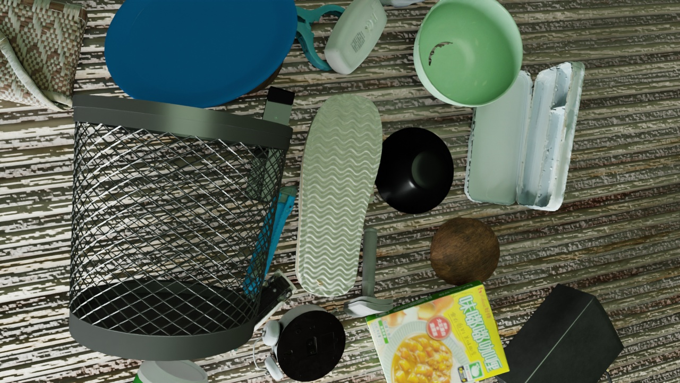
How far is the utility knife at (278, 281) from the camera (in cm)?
61.8
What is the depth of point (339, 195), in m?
0.617
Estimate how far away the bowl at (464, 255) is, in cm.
70.8
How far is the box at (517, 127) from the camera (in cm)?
68.4
